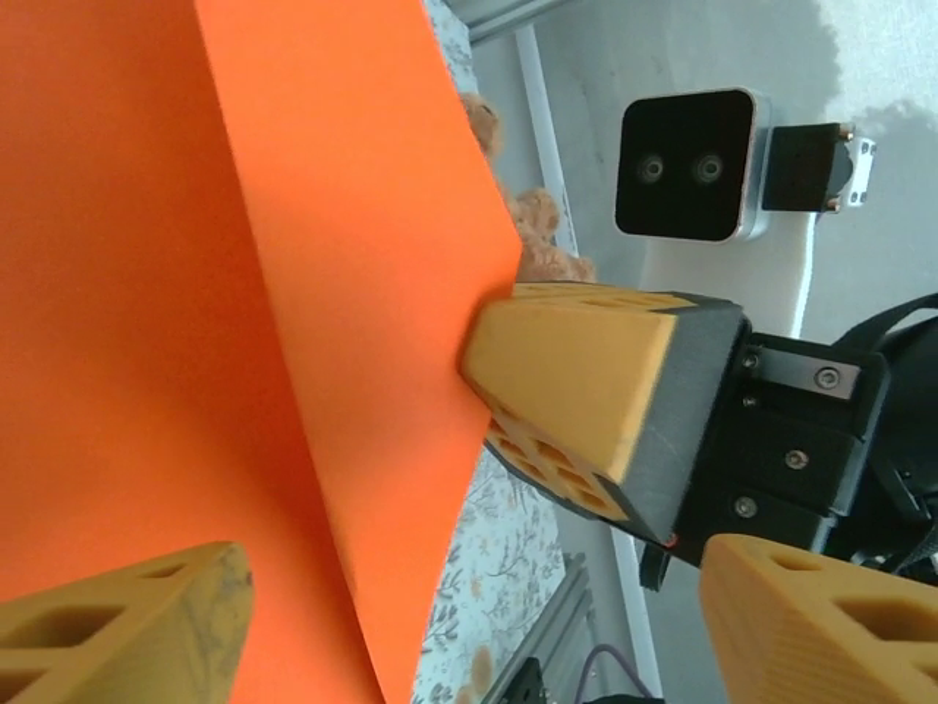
The thin bright orange paper @ x=314, y=233 sits 0.058 metres from the gripper's fingertips.
